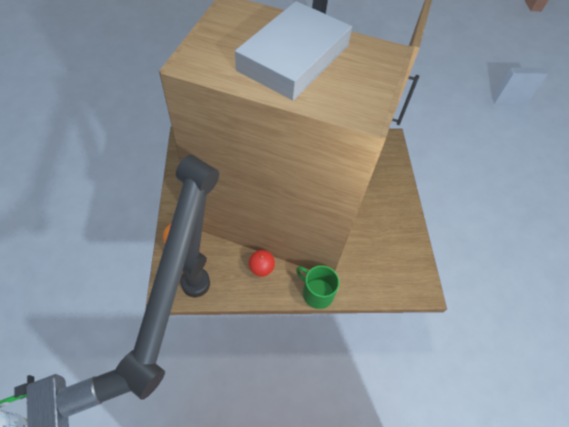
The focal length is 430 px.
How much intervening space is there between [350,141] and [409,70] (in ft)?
0.864

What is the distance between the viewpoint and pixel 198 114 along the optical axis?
0.811m

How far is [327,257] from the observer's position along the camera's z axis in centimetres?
108.4

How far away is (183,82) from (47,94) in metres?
2.050

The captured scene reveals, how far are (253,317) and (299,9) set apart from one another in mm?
1276

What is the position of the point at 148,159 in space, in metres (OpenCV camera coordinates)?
(-0.696, -0.274, 2.183)

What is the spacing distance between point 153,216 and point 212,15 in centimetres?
131.2

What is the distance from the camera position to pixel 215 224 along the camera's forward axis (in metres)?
1.153

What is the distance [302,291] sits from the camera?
1.137 m

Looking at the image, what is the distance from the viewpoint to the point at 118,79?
8.146 feet

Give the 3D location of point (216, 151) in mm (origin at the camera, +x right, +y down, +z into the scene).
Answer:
(-142, -128, 887)

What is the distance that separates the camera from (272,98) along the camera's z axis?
2.421 ft

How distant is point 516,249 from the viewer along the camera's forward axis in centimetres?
203.4

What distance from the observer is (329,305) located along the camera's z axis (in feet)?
3.666

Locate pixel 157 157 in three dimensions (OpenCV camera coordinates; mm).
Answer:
(-657, -289, 2196)

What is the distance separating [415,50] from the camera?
2.758 ft

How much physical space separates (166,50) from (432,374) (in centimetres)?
229.9
